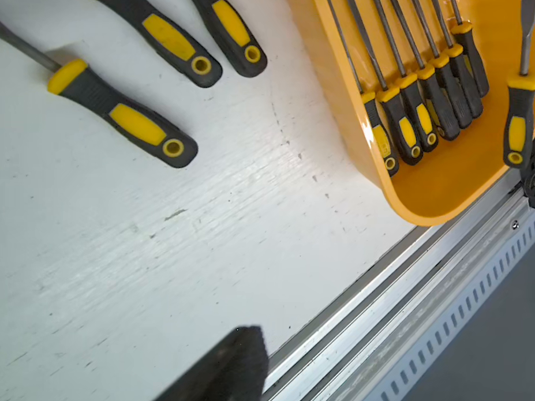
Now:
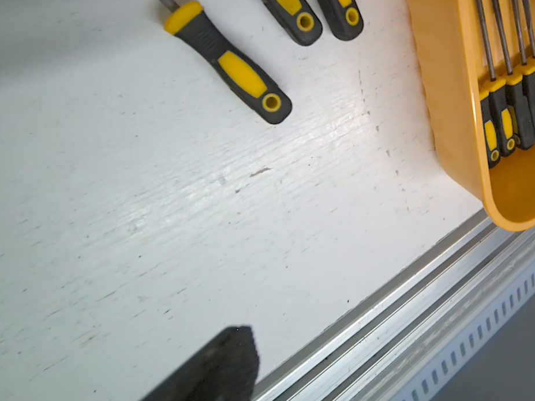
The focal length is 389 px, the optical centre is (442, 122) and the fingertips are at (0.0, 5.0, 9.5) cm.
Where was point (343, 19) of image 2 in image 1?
[243, 57]
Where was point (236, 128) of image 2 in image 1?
[143, 175]
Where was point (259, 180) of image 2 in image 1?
[176, 222]
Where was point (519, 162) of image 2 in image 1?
[445, 155]
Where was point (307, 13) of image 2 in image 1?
[203, 56]
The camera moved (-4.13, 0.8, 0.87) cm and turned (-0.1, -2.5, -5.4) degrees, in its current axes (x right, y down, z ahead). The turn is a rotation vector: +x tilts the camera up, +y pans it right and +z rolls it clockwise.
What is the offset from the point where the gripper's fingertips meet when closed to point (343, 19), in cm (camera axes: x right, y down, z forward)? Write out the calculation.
Same point in image 1: (243, 57)
Lens distortion: small
Without the rotation = (243, 57) rotated by (0.1, 2.5, 5.4) degrees = (271, 40)
Parallax in x = 271 - 343 = -72 px
Pixels from centre = 271 - 442 = -171 px
Depth = (focal length * move right - pixels from centre * move ahead) / parallax = (389 * (-4.13) - (-171) * 0.87) / (-72) = (-1606.57 - (-148.77)) / (-72) = -1457.8 / (-72) = 20.2 cm
Right of the camera: about -5.1 cm
Down from the camera: about -5.1 cm
From the fingertips = (right, down, depth) - fingertips = (-5.1, -5.1, 20.2) - (0.0, 5.0, 9.5) = (-5.1, -10.1, 10.7) cm
If I closed now, would that point be between the fingertips? no
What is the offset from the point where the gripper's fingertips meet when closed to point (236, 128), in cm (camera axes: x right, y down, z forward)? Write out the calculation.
Same point in image 1: (143, 175)
Lens distortion: small
Without the rotation = (143, 175) rotated by (0.1, 2.5, 5.4) degrees = (166, 146)
Parallax in x = 166 - 236 = -70 px
Pixels from centre = 166 - 442 = -276 px
Depth = (focal length * move right - pixels from centre * move ahead) / parallax = (389 * (-4.13) - (-276) * 0.87) / (-70) = (-1606.57 - (-240.12)) / (-70) = -1366.45 / (-70) = 19.5 cm
Right of the camera = (x - centre x) * depth / focal length = (236 - 442) * 19.5 / 389 = -10.3 cm
Down from the camera = (y - centre y) * depth / focal length = (128 - 122) * 19.5 / 389 = 0.3 cm
From the fingertips = (right, down, depth) - fingertips = (-10.3, 0.3, 19.5) - (0.0, 5.0, 9.5) = (-10.3, -4.7, 10.0) cm
If I closed now, would that point be between the fingertips? no
